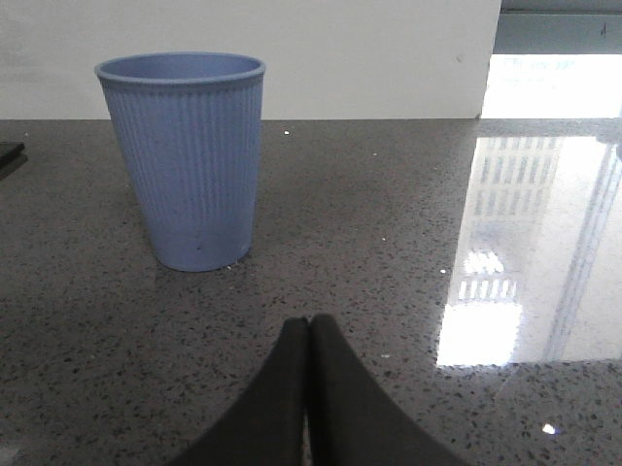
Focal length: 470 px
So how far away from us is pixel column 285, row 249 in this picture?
around 29.2 cm
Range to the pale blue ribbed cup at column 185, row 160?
around 21.9 cm
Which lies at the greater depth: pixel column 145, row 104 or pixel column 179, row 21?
pixel column 179, row 21
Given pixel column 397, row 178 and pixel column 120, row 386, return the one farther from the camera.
pixel column 397, row 178
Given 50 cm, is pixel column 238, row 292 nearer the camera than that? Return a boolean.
true
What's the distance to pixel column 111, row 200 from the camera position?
around 35.3 cm
